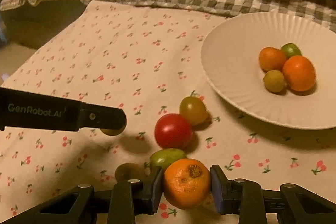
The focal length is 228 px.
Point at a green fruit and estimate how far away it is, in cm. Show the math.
Location: (164, 158)
Opposite edges: (149, 167), (180, 149)
Apparent span = √((180 - 149)² + (167 - 149)²) = 36 px
Actual span ≈ 3.3 cm
Distance = focal length · actual span / apparent span = 228 · 3.3 / 36 = 20.9 cm
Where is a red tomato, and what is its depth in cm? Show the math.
Location: (173, 131)
Opposite edges: (154, 130), (193, 131)
Apparent span = √((193 - 154)² + (131 - 130)²) = 39 px
Actual span ≈ 3.8 cm
Distance = focal length · actual span / apparent span = 228 · 3.8 / 39 = 22.2 cm
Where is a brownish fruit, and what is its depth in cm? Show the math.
Location: (128, 171)
Opposite edges: (114, 173), (144, 170)
Apparent span = √((144 - 114)² + (173 - 170)²) = 30 px
Actual span ≈ 2.8 cm
Distance = focal length · actual span / apparent span = 228 · 2.8 / 30 = 21.3 cm
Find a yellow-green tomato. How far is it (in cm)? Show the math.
Location: (193, 111)
Opposite edges: (182, 99), (205, 121)
Apparent span = √((205 - 182)² + (121 - 99)²) = 32 px
Actual span ≈ 3.3 cm
Distance = focal length · actual span / apparent span = 228 · 3.3 / 32 = 23.5 cm
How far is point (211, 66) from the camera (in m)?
0.250
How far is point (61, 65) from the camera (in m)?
0.351
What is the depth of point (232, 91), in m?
0.226
